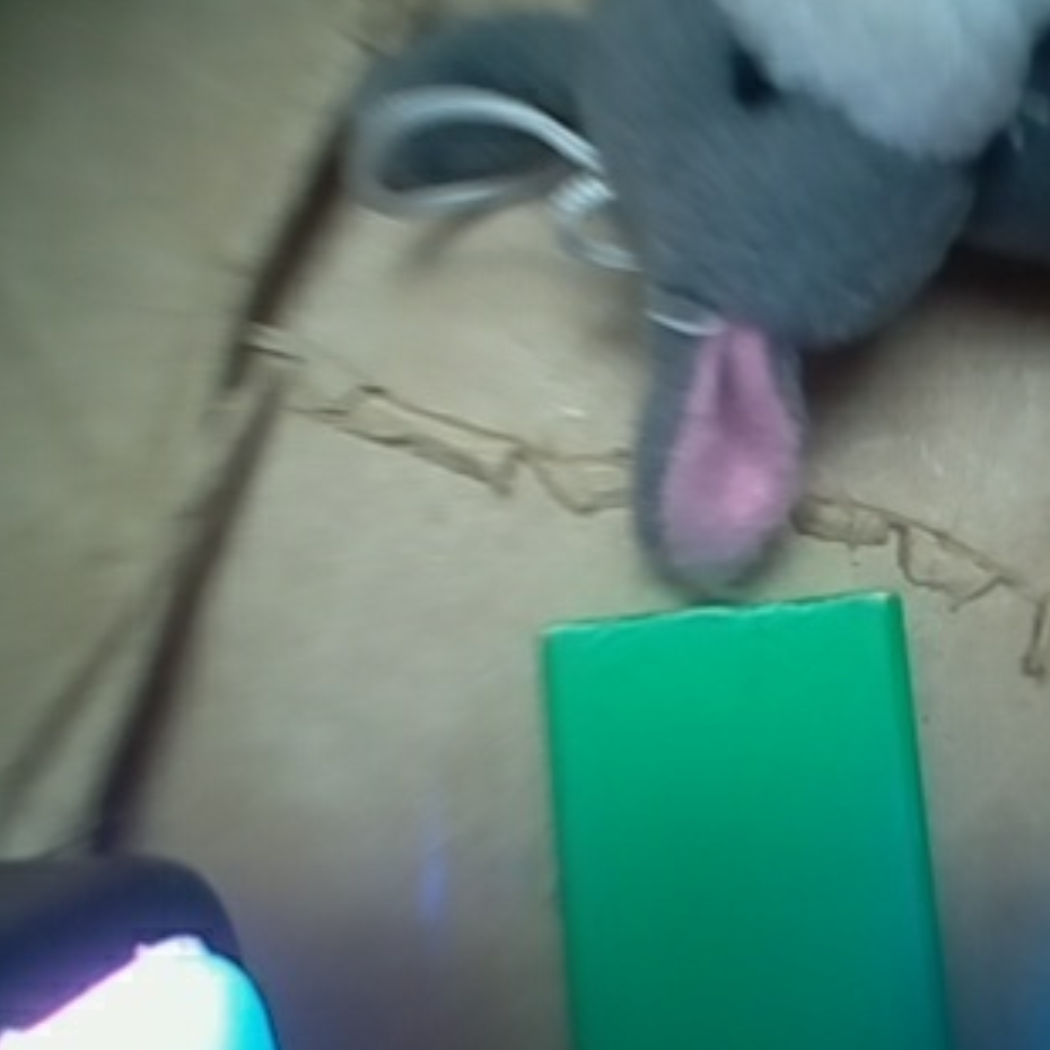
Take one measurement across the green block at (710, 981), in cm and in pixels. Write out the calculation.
Real span ~ 2.8 cm
Endpoints: (572, 995), (939, 960)
Span in pixels = sqrt((939 - 572)**2 + (995 - 960)**2) = 369 px
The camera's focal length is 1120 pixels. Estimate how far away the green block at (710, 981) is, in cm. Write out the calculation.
Depth = focal length * real span / span in pixels = 1120 * 2.8 / 369 = 8.5 cm
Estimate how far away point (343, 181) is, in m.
0.11
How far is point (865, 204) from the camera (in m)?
0.07
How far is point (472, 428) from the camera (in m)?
0.11
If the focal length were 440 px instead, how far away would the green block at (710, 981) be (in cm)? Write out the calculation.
Depth = focal length * real span / span in pixels = 440 * 2.8 / 369 = 3.3 cm
